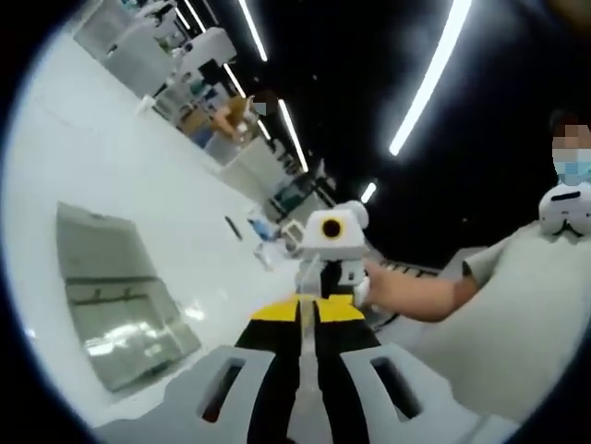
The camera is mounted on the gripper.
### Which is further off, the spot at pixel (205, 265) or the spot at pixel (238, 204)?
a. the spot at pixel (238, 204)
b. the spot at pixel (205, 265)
a.

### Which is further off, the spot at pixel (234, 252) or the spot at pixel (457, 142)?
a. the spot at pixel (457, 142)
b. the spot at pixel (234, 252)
a.

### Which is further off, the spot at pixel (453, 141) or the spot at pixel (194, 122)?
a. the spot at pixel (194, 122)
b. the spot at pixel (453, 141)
a.

